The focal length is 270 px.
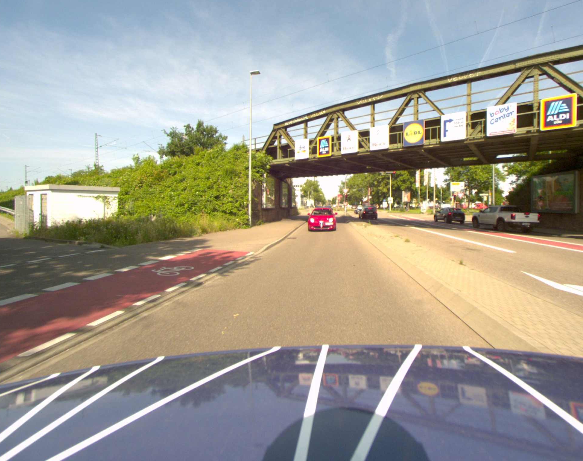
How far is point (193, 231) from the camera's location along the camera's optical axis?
43.9 ft

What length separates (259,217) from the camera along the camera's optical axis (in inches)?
822

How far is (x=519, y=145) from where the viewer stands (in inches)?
558

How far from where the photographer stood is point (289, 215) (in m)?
36.0

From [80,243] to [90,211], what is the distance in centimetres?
749

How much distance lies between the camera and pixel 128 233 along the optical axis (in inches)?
453

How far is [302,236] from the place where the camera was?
15.4 meters

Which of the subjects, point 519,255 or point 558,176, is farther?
point 558,176

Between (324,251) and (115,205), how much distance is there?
1409 cm

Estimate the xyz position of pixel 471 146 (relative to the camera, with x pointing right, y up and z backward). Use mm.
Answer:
(9794, 4504, -13444)

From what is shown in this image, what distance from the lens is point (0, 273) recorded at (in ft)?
23.9

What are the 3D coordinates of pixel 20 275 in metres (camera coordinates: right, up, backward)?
(-5.87, -0.95, -6.99)

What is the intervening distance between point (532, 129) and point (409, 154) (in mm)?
7241

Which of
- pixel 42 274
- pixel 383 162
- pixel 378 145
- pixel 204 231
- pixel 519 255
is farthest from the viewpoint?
pixel 383 162

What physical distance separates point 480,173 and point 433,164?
109 feet

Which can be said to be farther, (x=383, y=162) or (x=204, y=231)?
(x=383, y=162)

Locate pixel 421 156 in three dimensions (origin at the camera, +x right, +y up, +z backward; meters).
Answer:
(9.85, 5.52, -19.16)

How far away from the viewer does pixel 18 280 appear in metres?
6.70

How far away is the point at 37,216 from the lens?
58.5 ft

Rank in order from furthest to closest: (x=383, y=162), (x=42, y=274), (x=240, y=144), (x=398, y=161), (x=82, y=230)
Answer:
(x=240, y=144)
(x=383, y=162)
(x=398, y=161)
(x=82, y=230)
(x=42, y=274)

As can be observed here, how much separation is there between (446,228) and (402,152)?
29.9 ft

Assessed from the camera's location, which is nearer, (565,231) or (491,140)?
(491,140)

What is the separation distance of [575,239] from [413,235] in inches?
371
